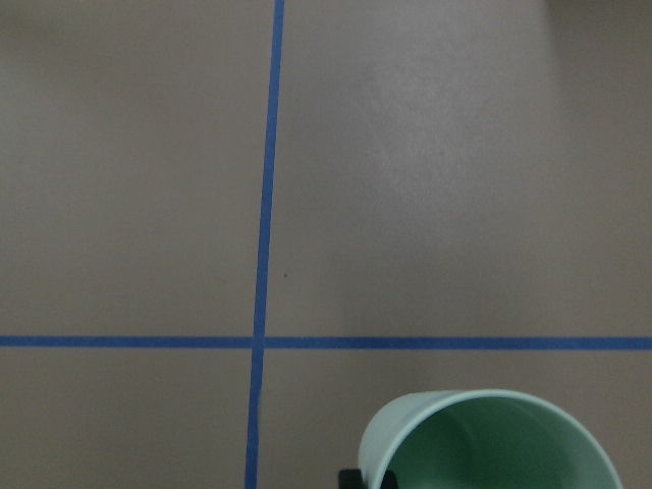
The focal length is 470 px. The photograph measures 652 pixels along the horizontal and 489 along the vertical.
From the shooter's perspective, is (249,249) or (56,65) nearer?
(249,249)

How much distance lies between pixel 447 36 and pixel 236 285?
297 mm

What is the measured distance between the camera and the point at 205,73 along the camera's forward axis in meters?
0.45

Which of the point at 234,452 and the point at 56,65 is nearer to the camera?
the point at 234,452

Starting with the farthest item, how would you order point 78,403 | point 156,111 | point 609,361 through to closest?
point 156,111, point 78,403, point 609,361

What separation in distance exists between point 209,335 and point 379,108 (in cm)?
25.0

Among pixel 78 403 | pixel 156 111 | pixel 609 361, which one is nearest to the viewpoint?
pixel 609 361

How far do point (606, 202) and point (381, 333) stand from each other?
0.21 m

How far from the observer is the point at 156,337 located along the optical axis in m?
0.40

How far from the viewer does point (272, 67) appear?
0.45 metres

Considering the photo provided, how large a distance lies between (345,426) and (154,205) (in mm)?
256

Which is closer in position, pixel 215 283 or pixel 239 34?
pixel 215 283

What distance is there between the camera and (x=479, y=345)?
1.224 ft

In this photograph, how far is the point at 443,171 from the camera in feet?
1.33

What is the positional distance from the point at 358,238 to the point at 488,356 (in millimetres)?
140

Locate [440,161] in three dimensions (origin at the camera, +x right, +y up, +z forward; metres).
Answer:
(0.099, 0.071, 0.408)

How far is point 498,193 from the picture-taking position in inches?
15.59

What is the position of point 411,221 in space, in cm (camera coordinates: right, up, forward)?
(7.2, 1.8, 40.0)

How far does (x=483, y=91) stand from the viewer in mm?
417

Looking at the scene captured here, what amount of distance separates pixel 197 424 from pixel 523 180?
0.34 metres

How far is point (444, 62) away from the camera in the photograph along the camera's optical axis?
0.43m

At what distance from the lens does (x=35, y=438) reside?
398mm

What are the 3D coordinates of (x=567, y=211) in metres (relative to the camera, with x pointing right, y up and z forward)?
(0.199, 0.026, 0.386)
